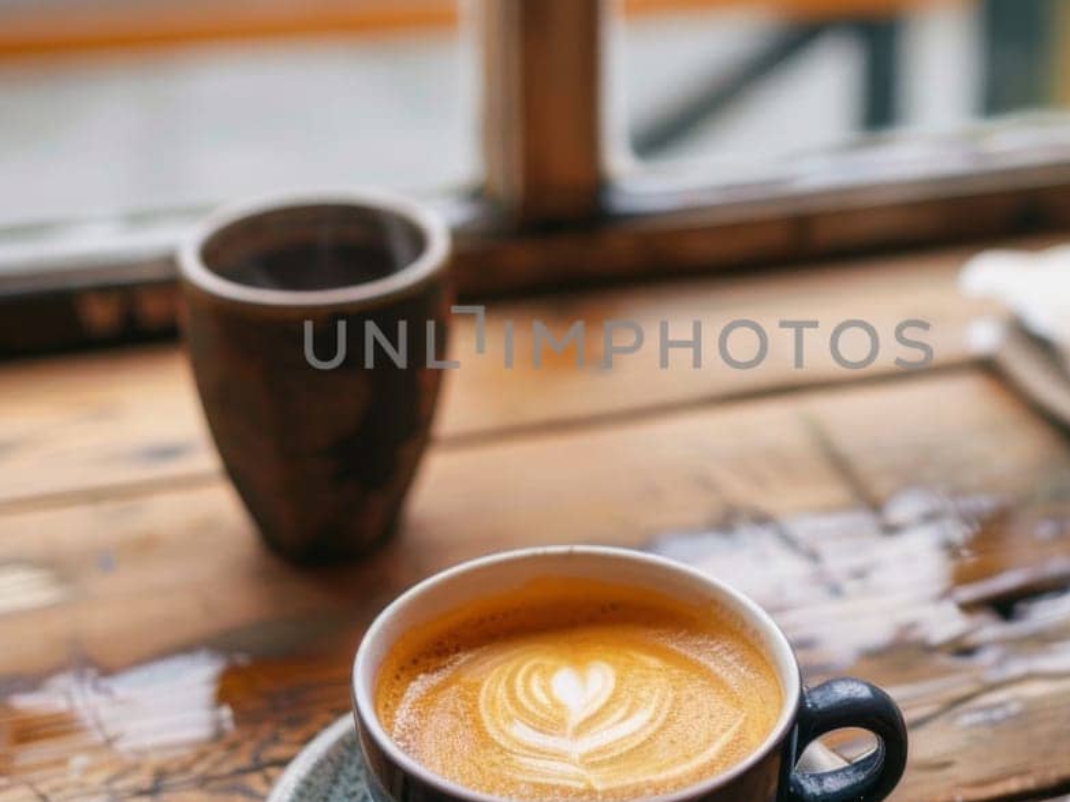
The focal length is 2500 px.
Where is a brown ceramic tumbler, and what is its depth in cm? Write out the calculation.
Position in the image: (320, 360)
Endpoints: (316, 202), (324, 562)
Apparent span = sqrt((324 - 316)^2 + (562 - 202)^2) = 360 px
Real span ≈ 10.5 cm
Distance = focal length * real span / apparent span = 2500 * 10.5 / 360 = 72.9 cm
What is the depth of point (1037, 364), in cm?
88.0
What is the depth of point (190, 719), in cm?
68.9
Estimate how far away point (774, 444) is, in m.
0.848
